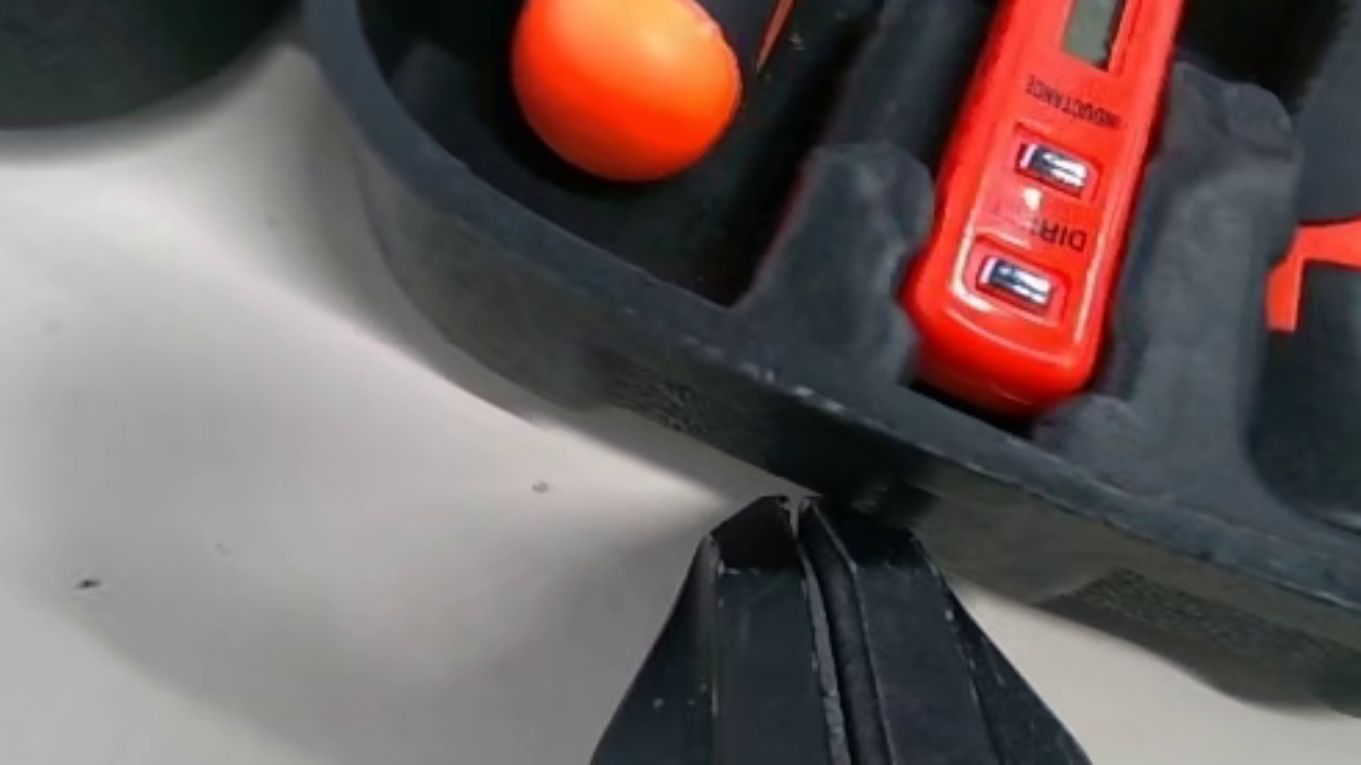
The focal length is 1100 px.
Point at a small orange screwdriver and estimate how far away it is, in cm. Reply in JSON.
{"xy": [1071, 120], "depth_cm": 9.8}
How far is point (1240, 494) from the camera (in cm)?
8.8
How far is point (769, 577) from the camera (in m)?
0.08
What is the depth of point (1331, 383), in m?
0.10
